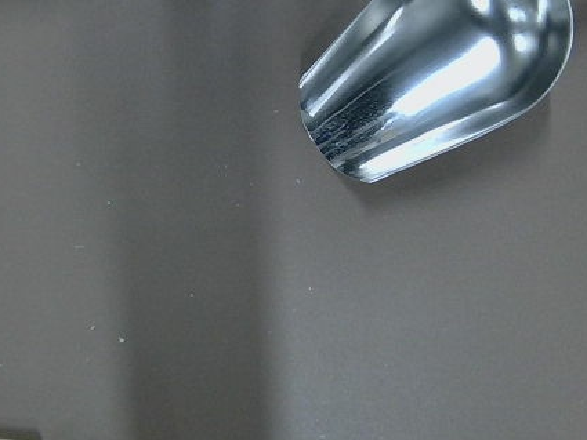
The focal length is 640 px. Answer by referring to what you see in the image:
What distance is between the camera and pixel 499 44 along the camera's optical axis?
338mm

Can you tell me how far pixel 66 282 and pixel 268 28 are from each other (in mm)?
198

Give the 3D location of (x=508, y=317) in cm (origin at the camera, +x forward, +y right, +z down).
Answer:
(37.5, 12.4, 5.6)

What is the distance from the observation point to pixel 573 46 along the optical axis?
1.193ft

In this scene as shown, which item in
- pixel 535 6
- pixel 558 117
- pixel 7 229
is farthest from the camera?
pixel 7 229

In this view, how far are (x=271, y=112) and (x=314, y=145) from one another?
32 mm

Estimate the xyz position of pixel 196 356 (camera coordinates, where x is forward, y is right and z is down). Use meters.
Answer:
(0.389, -0.059, 0.082)

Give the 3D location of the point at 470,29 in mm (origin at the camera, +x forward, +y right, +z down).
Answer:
(339, 94, -102)

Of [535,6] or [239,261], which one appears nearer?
[535,6]

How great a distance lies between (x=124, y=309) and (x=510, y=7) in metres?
0.279

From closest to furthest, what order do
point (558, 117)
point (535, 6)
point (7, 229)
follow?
1. point (535, 6)
2. point (558, 117)
3. point (7, 229)

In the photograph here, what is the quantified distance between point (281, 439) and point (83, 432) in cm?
12.2

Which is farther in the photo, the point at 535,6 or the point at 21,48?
the point at 21,48

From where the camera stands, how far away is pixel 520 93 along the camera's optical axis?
1.099 ft

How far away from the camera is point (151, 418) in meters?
0.394

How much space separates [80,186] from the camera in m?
0.388

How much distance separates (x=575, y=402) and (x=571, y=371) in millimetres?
17

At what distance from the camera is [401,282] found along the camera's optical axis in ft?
1.241

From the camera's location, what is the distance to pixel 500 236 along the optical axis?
37.3cm

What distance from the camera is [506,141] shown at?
369 mm

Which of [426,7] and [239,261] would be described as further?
[239,261]

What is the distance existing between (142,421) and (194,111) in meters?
0.192

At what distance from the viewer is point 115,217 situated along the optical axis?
0.388 m
